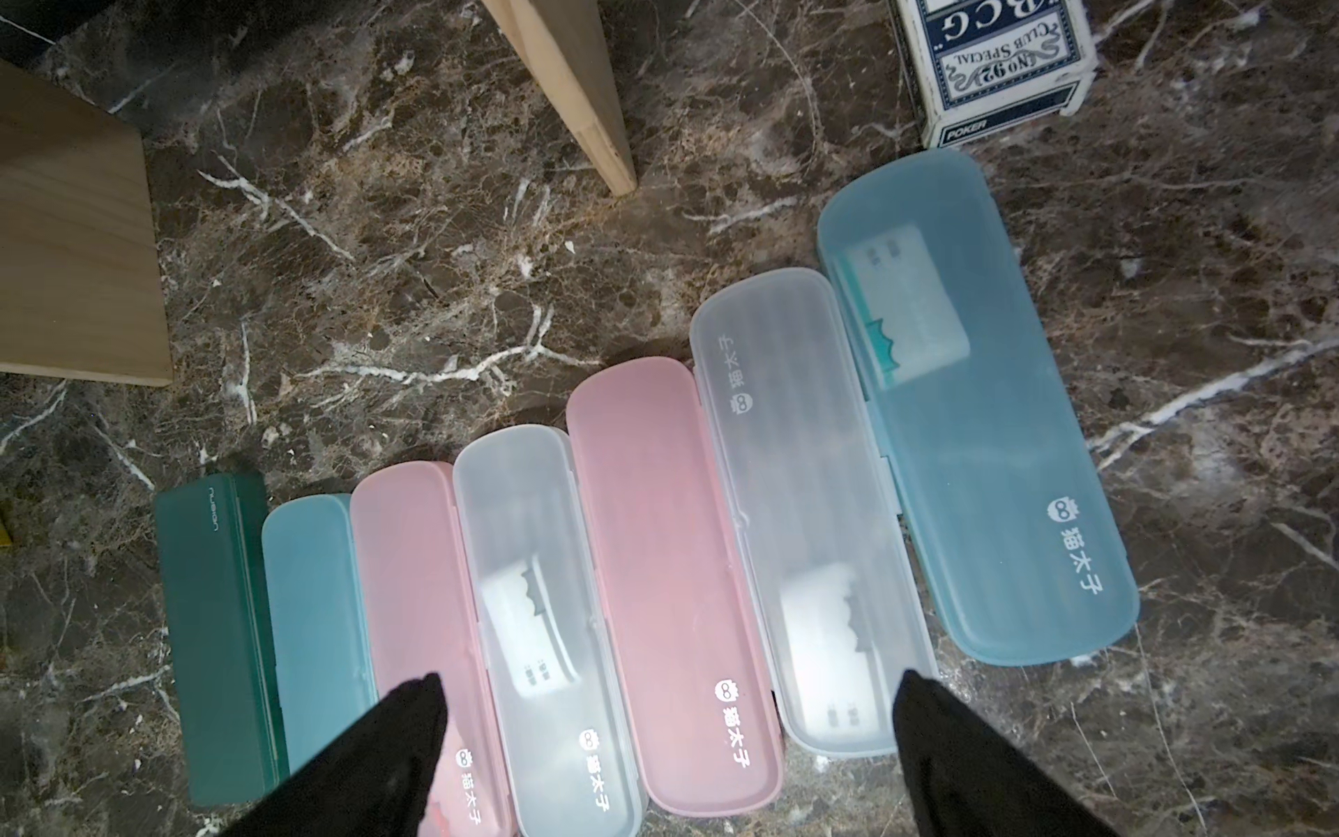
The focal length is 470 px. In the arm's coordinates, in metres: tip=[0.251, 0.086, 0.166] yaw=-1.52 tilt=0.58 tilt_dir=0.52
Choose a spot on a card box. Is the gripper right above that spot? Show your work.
Card box: pixel (992, 65)
Spot straight below the gripper: (748, 554)
Gap right in the picture ≈ 0.109 m
Gap up in the picture ≈ 0.210 m
Picture right, in the arm's axes = (cos(yaw), sin(yaw)) = (cos(-1.52), sin(-1.52)) = (0.051, -0.999)
Picture up, in the arm's axes = (-sin(yaw), cos(yaw)) = (0.999, 0.051)
Move = gap right * picture right + gap up * picture up = 0.109 * (0.051, -0.999) + 0.210 * (0.999, 0.051) = (0.215, -0.098) m
New position = tip + move = (0.251, 0.086) + (0.215, -0.098) = (0.466, -0.012) m
Length of the move = sqrt(0.215^2 + (-0.098)^2) = 0.236 m
Lined up (within 0.02 m)? 0.236 >= 0.02, so no
